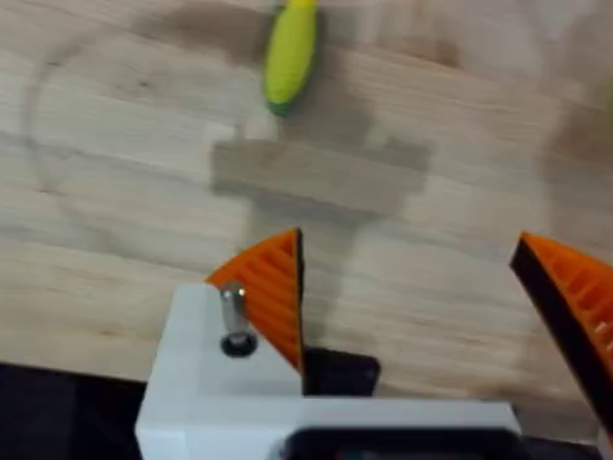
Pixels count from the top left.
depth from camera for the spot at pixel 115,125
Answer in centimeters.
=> Estimated at 38.3 centimeters.
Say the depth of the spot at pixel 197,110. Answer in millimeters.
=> Depth: 387 millimeters.
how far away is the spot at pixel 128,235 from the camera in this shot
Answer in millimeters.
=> 413 millimeters from the camera.
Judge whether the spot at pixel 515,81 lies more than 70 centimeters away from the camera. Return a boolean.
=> false
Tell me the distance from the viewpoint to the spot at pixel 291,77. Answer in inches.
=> Around 14.0 inches.
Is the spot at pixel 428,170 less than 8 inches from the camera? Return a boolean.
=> false
